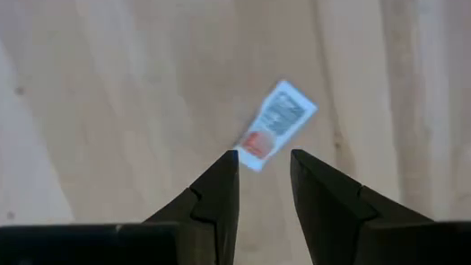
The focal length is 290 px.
With the gripper as reference, the small white packet at 288,109 sits to the right.
